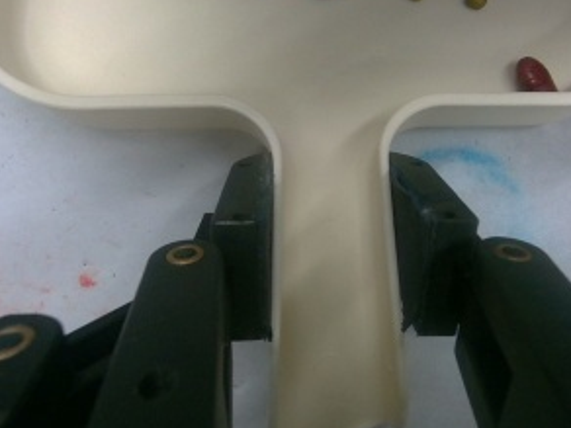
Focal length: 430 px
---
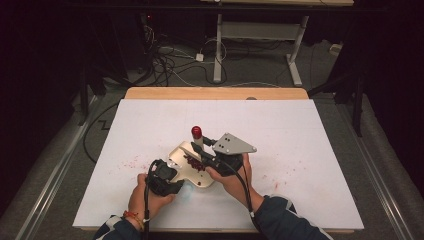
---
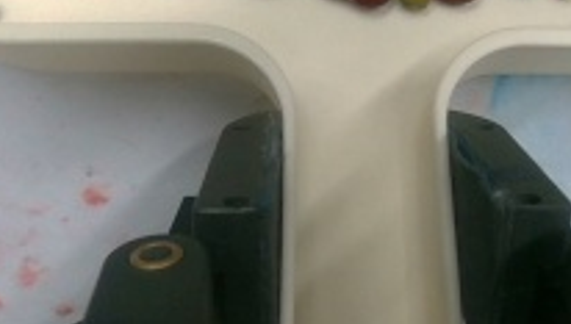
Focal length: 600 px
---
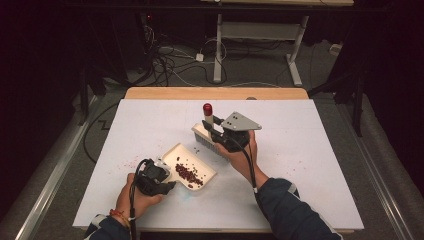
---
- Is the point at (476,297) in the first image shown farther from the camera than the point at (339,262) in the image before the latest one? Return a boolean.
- false
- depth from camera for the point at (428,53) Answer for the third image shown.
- 107 millimetres
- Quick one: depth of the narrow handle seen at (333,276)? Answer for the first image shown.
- 98 millimetres
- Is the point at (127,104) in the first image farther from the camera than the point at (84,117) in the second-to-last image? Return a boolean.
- false
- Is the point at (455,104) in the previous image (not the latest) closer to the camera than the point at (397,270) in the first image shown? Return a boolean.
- false
